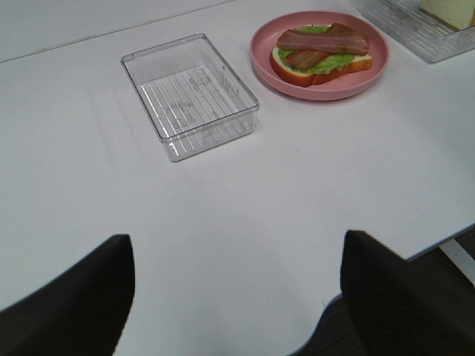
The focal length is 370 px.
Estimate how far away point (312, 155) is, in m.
0.466
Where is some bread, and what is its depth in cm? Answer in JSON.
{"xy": [456, 12], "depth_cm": 61.3}
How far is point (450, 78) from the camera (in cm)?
55.3
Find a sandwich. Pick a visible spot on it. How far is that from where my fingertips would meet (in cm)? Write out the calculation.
Where the fingertips would meet: pixel (235, 257), depth ≈ 12.1 cm
Sandwich: pixel (310, 55), depth ≈ 54.7 cm
Ahead = object depth − fingertip depth = 54.7 − 12.1 = 42.6 cm
Right of the fingertips ≈ 11.1 cm
Down from the fingertips ≈ -19.0 cm
Total distance = √(ahead² + right² + down²) = √(42.6² + 11.1² + (-19.0)²) = 47.9 cm
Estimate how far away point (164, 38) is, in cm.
65.2
